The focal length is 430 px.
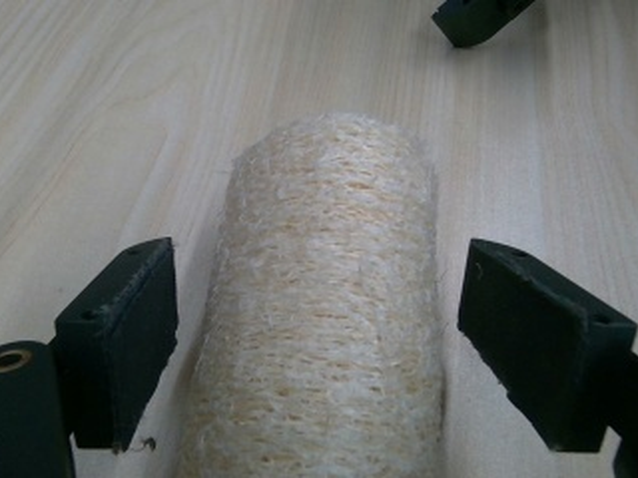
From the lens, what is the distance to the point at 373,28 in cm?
17.5

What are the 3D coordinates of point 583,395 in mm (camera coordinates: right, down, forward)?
(40, 24, 69)

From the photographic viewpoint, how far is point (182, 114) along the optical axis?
0.486ft

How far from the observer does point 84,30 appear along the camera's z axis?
0.164 metres

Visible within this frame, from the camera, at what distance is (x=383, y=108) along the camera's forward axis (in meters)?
0.155

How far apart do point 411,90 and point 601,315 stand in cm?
11.4

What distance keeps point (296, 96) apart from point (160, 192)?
0.196ft

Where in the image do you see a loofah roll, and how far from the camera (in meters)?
(327, 299), 0.070 meters

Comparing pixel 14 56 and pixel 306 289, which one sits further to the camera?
pixel 14 56

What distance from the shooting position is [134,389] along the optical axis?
7.0 cm

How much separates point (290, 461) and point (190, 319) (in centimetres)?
6.4

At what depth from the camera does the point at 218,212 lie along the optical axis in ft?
0.431

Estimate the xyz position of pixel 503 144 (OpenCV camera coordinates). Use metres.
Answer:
(0.062, -0.032, 0.152)

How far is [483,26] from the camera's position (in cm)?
15.9

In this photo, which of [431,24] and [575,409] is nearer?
[575,409]

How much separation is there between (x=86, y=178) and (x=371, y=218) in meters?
0.101

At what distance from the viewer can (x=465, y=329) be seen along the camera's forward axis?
3.99 inches
